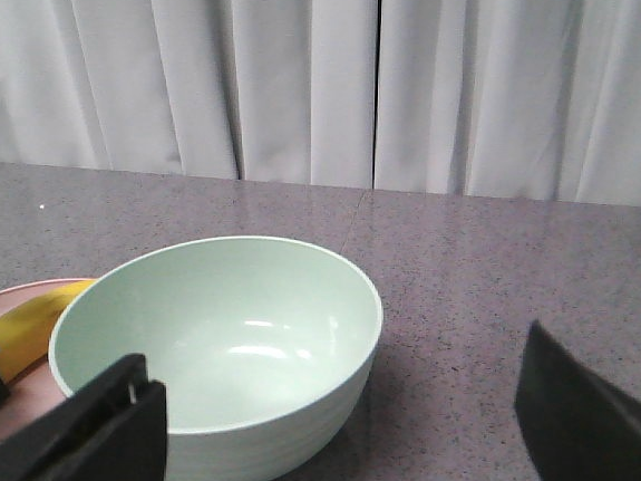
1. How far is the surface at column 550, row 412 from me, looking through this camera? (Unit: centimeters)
10.0 centimeters.
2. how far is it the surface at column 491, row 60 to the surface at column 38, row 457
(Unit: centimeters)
67.0 centimeters.
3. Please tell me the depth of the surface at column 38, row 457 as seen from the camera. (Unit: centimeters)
7.6 centimeters.
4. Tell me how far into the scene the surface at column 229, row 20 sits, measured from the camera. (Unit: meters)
0.711 meters.
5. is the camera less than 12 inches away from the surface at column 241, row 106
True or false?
False.
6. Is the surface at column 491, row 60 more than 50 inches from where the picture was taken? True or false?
False.
